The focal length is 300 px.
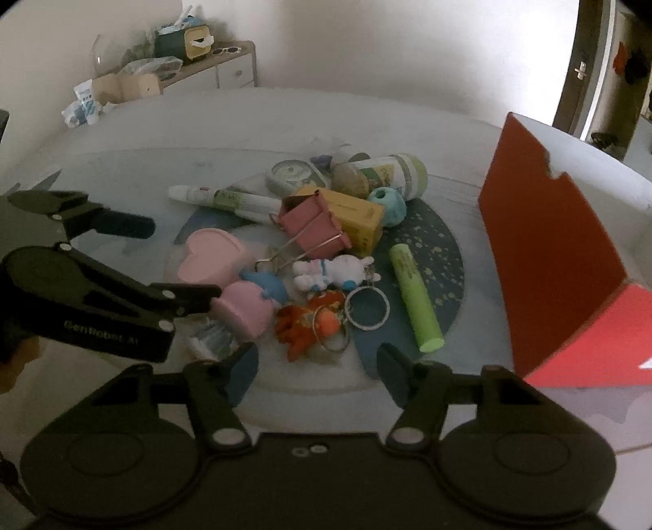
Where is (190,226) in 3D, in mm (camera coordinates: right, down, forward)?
(-113, -46, 246)

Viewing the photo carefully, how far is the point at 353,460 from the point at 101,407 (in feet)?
0.201

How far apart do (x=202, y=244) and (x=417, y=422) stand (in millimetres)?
169

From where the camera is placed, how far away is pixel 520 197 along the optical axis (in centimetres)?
18.2

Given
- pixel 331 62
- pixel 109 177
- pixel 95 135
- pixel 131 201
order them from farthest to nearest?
1. pixel 331 62
2. pixel 95 135
3. pixel 109 177
4. pixel 131 201

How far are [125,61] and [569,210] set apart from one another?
111.4cm

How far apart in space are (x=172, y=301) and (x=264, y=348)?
2.41 inches

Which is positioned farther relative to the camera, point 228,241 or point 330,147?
point 330,147

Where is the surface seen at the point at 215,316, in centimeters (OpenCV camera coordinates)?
(-5.6, 2.1, 15.6)

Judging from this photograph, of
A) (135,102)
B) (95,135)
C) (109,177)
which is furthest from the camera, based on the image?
(135,102)

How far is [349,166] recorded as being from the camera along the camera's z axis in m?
0.232

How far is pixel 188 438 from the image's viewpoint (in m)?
0.052

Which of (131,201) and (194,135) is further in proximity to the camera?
(194,135)

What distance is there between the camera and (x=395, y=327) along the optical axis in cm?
18.3

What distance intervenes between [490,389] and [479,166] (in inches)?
13.91

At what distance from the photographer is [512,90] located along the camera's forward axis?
0.808 metres

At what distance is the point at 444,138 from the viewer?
1.256 ft

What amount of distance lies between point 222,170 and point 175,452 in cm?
31.3

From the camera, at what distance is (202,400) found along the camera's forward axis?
7.0cm

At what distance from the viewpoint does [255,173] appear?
304 millimetres

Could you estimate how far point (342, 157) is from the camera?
26.2cm

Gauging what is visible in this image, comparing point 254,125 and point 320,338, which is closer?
point 320,338

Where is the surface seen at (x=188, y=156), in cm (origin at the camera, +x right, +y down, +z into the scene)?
(-16.6, -15.5, 33.8)
